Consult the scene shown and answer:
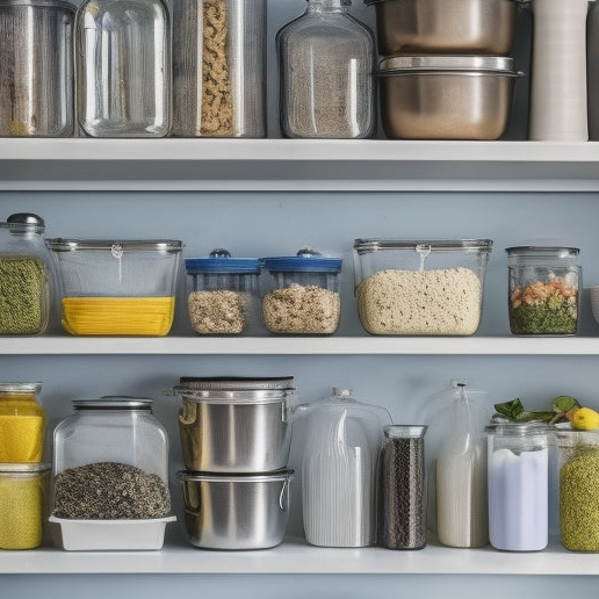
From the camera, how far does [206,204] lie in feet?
6.82

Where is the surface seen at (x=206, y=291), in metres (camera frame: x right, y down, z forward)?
(-0.15, -0.01, 1.88)

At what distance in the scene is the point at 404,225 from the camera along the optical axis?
6.83 feet

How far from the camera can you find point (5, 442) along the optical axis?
188 cm

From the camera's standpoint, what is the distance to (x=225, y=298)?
6.13 ft

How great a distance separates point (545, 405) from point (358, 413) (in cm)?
37

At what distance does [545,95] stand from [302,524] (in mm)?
849

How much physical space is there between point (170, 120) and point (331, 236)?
40 cm

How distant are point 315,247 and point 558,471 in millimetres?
577

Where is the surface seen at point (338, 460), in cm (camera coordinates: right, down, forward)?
(6, 27, 192)

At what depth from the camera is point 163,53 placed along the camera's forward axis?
183 centimetres

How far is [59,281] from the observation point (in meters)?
1.88

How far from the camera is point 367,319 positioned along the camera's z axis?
6.20ft

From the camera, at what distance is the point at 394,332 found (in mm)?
1872

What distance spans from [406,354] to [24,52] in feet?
2.65

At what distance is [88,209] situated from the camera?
2072 mm

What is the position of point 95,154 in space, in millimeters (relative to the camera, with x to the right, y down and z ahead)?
(-317, -225, 1788)

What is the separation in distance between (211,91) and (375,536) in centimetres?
79
